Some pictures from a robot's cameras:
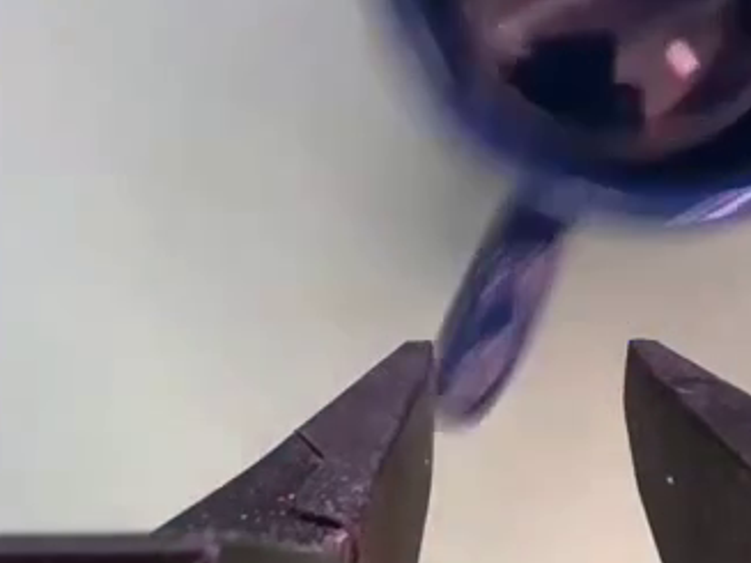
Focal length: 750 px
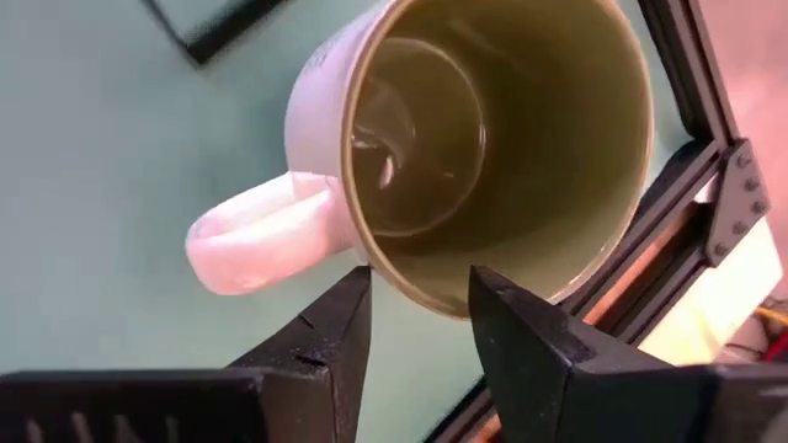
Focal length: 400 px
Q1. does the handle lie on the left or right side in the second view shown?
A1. left

